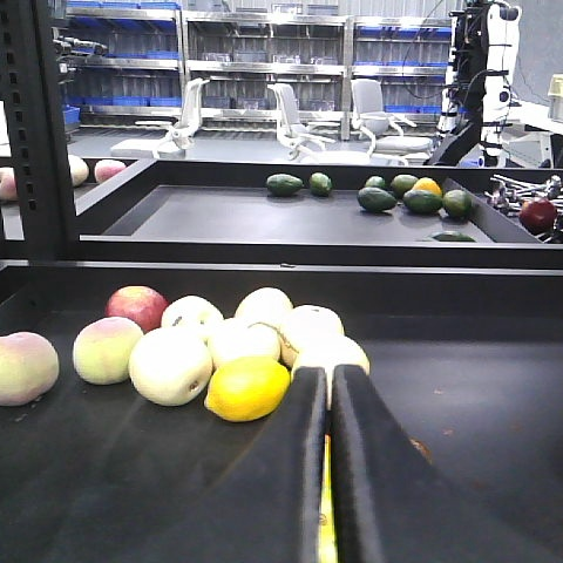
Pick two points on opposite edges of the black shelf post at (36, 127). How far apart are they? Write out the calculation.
Actual size: about 8.0 cm
Edge pixels: (8, 132), (64, 124)
Apparent size = sqrt((64 - 8)^2 + (132 - 124)^2) = 57 px
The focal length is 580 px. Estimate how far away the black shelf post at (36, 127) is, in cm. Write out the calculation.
Depth = focal length * actual size / apparent size = 580 * 8.0 / 57 = 81.4 cm
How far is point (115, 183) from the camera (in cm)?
129.2
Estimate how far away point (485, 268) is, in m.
0.957
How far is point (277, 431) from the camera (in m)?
0.090
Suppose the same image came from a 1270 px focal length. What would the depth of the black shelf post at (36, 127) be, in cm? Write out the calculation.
Depth = focal length * actual size / apparent size = 1270 * 8.0 / 57 = 178.2 cm
